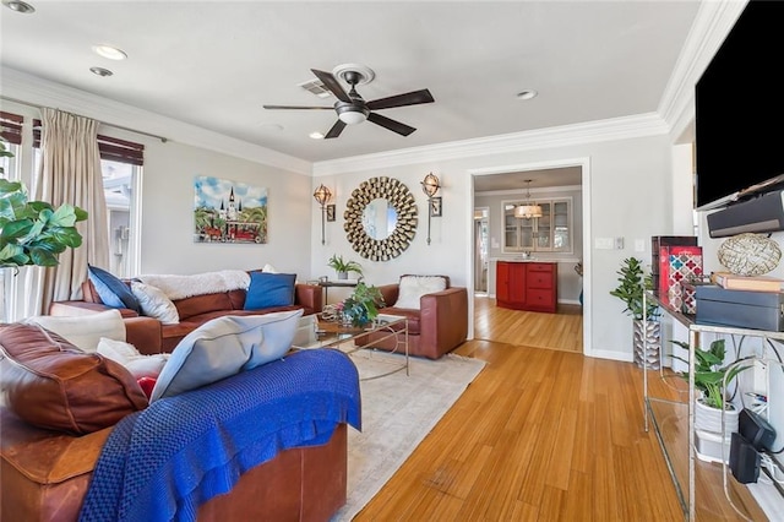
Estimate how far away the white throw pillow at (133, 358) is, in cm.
138.4
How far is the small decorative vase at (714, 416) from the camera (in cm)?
180.3
